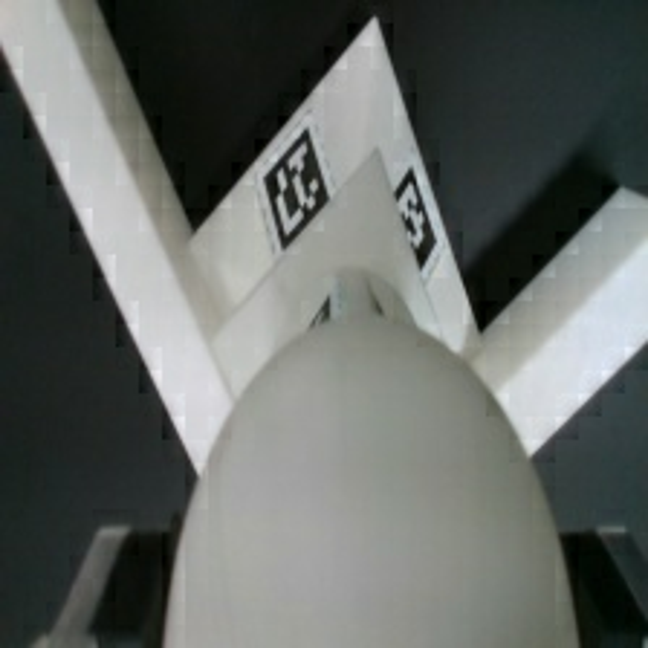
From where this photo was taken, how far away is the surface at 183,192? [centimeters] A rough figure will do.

Somewhere near 18cm.

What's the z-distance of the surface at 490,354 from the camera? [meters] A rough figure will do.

I'd say 0.18m.

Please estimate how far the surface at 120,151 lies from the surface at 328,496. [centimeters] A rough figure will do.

I'd say 12cm.

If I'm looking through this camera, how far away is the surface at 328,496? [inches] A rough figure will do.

The camera is 3in from the surface at 328,496.

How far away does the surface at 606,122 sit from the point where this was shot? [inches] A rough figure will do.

Depth: 7in.

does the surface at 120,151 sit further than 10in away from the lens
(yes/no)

no

